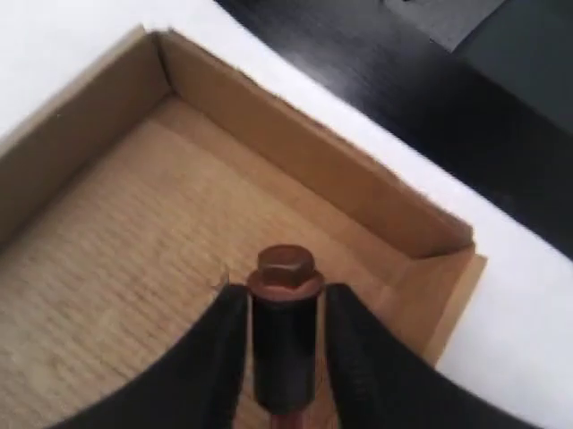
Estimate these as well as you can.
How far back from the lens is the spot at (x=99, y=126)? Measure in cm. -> 18.0
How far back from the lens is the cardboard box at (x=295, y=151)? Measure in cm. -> 17.7
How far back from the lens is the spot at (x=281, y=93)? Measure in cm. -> 21.3
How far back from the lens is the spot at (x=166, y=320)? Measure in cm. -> 17.0
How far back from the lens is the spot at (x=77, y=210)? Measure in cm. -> 18.0
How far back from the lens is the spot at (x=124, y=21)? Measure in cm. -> 20.9
